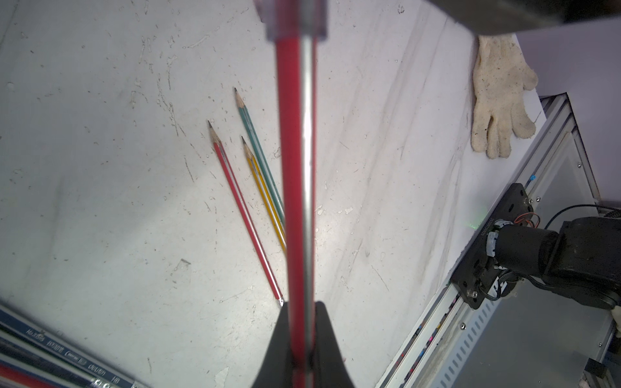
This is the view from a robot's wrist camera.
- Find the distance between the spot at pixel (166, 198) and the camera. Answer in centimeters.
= 18.2
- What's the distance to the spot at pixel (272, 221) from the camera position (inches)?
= 8.5
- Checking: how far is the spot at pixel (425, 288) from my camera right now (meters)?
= 0.300
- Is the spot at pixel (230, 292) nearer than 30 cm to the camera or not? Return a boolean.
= True
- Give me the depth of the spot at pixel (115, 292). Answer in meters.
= 0.172
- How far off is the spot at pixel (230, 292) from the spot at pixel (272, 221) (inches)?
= 2.8
